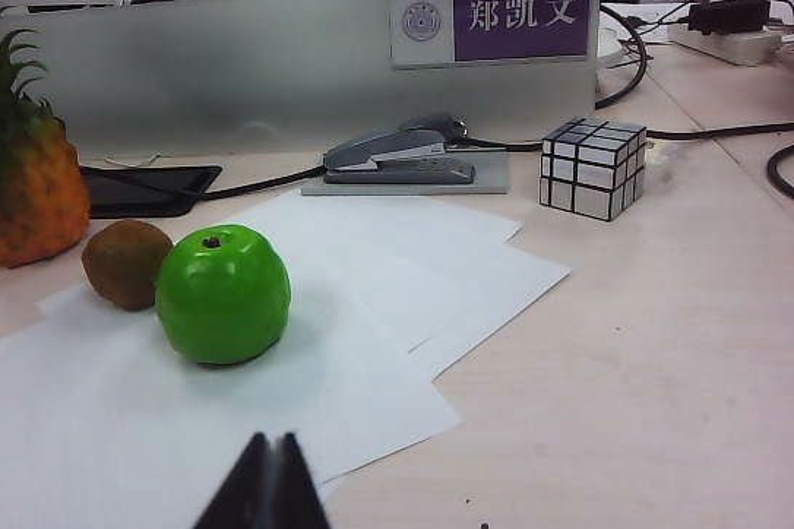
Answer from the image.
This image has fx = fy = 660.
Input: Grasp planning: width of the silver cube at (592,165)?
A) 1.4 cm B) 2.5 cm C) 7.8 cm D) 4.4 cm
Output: C)
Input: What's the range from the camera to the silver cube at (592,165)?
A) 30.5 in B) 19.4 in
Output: B)
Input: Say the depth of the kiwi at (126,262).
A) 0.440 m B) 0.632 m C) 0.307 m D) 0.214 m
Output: A)
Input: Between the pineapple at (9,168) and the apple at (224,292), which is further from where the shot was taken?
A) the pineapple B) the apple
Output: A)
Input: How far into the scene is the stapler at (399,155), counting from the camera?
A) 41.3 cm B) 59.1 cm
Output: B)
